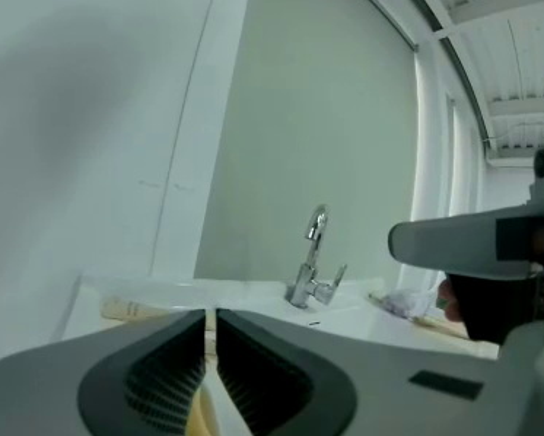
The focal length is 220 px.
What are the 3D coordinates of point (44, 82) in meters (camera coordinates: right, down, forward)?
(-0.406, -0.257, 0.222)

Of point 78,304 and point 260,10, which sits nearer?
point 78,304

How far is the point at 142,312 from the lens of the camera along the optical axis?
31.4cm

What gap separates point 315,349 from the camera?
72 mm

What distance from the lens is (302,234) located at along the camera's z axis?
872mm

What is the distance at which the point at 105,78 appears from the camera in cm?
29.4

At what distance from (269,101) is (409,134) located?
1172 mm

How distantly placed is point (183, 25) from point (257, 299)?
0.670 metres

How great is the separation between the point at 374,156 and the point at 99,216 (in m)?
1.204

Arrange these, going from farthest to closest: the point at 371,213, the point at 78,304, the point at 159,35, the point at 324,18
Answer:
the point at 371,213 → the point at 324,18 → the point at 159,35 → the point at 78,304

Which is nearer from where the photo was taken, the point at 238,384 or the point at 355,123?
the point at 238,384

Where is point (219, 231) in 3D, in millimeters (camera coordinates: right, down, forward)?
(-159, 42, 659)

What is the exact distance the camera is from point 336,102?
897mm

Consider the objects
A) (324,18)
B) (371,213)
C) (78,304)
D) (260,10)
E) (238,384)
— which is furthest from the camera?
(371,213)

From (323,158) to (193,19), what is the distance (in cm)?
66.5

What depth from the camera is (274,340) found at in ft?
0.259

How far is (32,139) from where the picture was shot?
0.231 metres

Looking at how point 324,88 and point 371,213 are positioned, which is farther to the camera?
point 371,213

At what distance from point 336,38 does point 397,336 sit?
119.7cm

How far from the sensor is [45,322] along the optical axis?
0.271 metres

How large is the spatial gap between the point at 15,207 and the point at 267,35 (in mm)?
899

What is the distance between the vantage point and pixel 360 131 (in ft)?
3.367

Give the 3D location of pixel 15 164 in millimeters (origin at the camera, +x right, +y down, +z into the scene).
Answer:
(-448, -93, 216)
